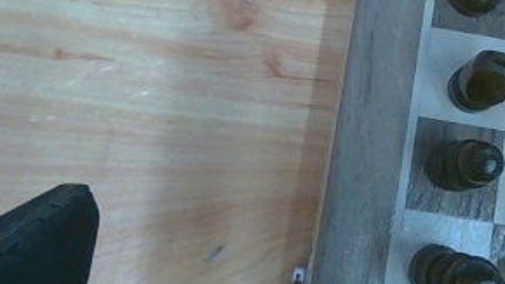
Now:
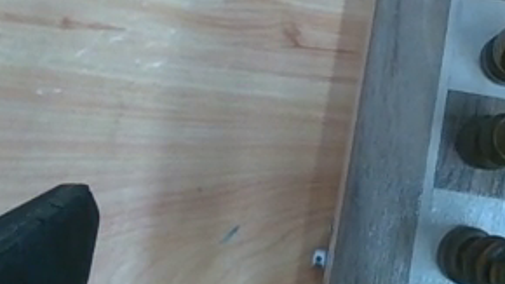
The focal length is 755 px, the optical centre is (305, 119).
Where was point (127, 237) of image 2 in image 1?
[116, 257]
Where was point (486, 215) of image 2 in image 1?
[454, 234]
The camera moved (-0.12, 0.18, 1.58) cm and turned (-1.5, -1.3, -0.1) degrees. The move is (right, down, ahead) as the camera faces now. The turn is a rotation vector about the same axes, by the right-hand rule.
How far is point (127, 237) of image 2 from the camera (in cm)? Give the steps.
Same point in image 1: (116, 257)
Lens distortion: small
With the camera's turn undone = (116, 257) rotated by (1.5, 1.3, 0.1) degrees = (135, 236)
Shift in x = 135 - 127 = 8 px, too small to triangulate
Depth: about 24.7 cm
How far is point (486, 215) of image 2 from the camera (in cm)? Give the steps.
Same point in image 1: (454, 234)
Lens distortion: small
With the camera's turn undone = (454, 234) rotated by (1.5, 1.3, 0.1) degrees = (471, 215)
Shift in x = 471 - 486 = -15 px
Pixels from centre = 471 - 305 = 166 px
Depth = (focal length * move right - pixels from centre * move ahead) / shift = (755 * (-0.12) - 166 * 1.58) / (-15) = (-90.6 - 262.28) / (-15) = -352.88 / (-15) = 23.5 cm
